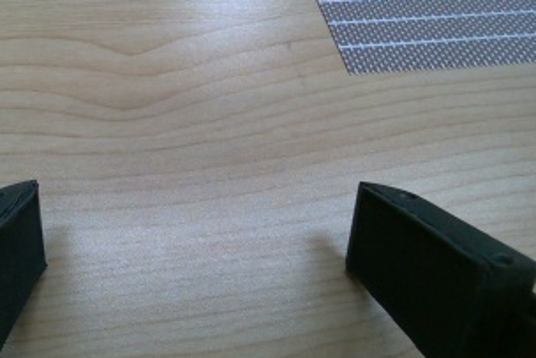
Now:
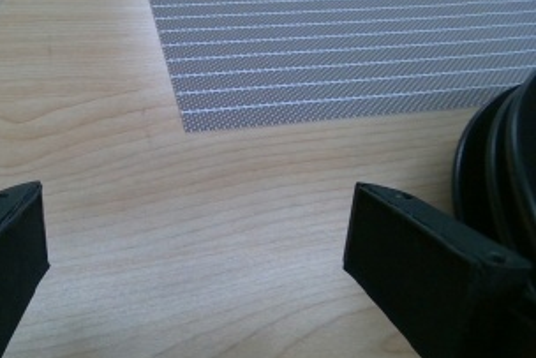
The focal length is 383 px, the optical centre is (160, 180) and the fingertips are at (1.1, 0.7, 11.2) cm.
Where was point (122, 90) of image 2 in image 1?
[258, 18]
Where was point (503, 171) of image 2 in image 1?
out of view
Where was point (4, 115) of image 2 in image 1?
[112, 45]
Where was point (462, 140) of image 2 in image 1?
out of view
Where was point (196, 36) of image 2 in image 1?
out of view
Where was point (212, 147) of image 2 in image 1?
[387, 93]
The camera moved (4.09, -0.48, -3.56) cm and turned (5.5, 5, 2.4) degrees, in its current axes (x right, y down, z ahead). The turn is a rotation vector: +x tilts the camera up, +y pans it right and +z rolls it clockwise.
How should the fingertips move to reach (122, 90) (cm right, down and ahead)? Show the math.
Same point in image 1: (258, 18)
Lens distortion: small
Without the rotation = (258, 18) rotated by (-5.5, -5, -2.4) degrees = (215, 59)
Disparity in x = 215 - 122 = 93 px
Pixels from centre = 215 - 160 = 55 px
Depth = (focal length * move right - pixels from centre * move ahead) / disparity = (383 * 4.09 - 55 * (-3.56)) / 93 = (1566.47 - (-195.8)) / 93 = 1762.27 / 93 = 18.9 cm
Right of the camera = (x - centre x) * depth / focal length = (122 - 160) * 18.9 / 383 = -1.9 cm
Down from the camera = (y - centre y) * depth / focal length = (90 - 180) * 18.9 / 383 = -4.4 cm
From the fingertips = (right, down, depth) - fingertips = (-1.9, -4.4, 18.9) - (1.1, 0.7, 11.2) = (-3.0, -5.1, 7.7) cm
Would the fingertips close on that exact spot? no
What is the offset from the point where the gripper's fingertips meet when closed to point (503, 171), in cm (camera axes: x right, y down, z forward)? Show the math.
Same point in image 1: out of view, so can't triangulate
Estimated depth ≈ 11.8 cm
Right of the camera = (x - centre x) * depth / focal length = (503 - 160) * 11.8 / 383 = 10.6 cm
Down from the camera = (y - centre y) * depth / focal length = (171 - 180) * 11.8 / 383 = -0.3 cm
From the fingertips = (right, down, depth) - fingertips = (10.6, -0.3, 11.8) - (1.1, 0.7, 11.2) = (9.5, -1.0, 0.6) cm
Would the fingertips close on that exact spot? no
